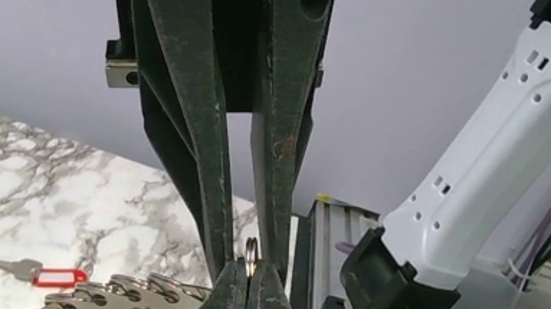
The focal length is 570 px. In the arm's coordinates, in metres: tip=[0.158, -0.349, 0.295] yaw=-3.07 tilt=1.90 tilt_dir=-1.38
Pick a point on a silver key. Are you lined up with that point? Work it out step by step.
Silver key: pixel (23, 269)
Spot straight below the gripper: below the image
Offset right in the image: about -0.145 m
Offset up in the image: about 0.283 m
Image right, in the arm's axes = (cos(yaw), sin(yaw)) = (cos(-3.07), sin(-3.07)) = (-0.997, -0.072)
Image up, in the arm's axes = (-sin(yaw), cos(yaw)) = (0.072, -0.997)
Move = offset right * image right + offset up * image up = -0.145 * (-0.997, -0.072) + 0.283 * (0.072, -0.997) = (0.165, -0.272) m
Target = tip + move = (0.158, -0.349) + (0.165, -0.272) = (0.323, -0.621) m
Distance to move = sqrt(0.165^2 + (-0.272)^2) = 0.318 m
Lined up (within 0.02 m)? 0.318 >= 0.02, so no
